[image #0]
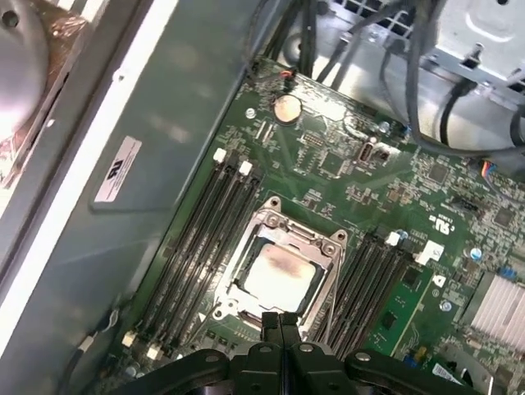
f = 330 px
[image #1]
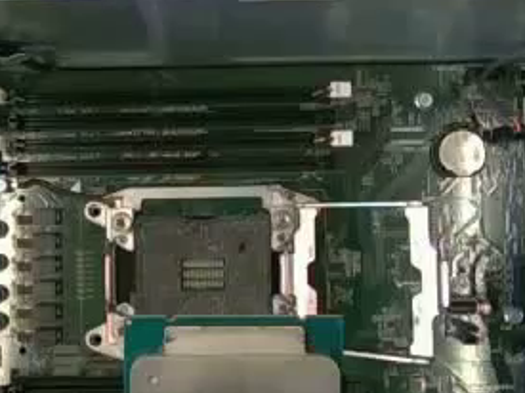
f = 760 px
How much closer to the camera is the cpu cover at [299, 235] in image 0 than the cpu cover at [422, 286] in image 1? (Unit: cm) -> 10.3
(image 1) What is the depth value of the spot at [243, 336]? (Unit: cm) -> 16.4
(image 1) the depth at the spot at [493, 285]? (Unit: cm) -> 34.4
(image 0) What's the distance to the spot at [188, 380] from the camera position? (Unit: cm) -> 9.5
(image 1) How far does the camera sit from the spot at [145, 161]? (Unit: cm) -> 33.0
